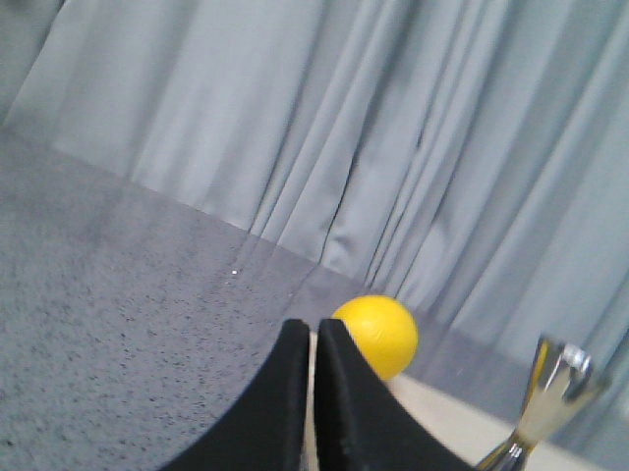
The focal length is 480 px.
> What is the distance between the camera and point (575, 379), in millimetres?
roughly 292 mm
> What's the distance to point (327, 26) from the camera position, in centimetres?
roughly 71.9 cm
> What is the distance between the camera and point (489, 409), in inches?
roughly 21.7 in
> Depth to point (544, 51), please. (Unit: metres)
roughly 0.740 m
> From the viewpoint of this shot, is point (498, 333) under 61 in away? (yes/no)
yes
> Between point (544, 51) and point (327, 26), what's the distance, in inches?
roughly 13.0 in
